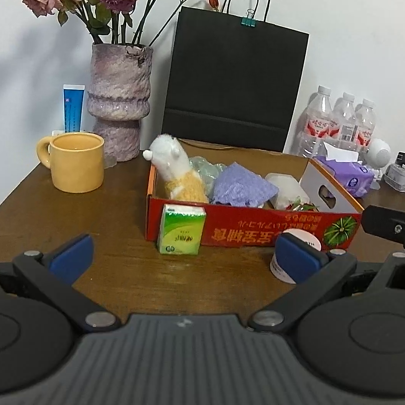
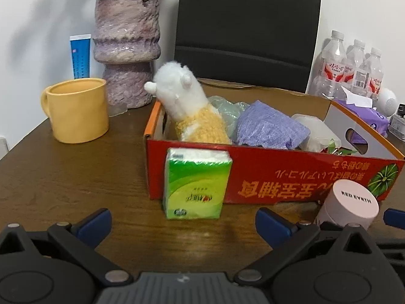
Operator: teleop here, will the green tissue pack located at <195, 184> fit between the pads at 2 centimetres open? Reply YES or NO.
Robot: NO
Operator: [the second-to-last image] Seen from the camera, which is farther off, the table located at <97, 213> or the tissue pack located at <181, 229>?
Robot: the table
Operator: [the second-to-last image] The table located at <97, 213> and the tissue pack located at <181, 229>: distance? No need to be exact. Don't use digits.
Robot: fifteen centimetres
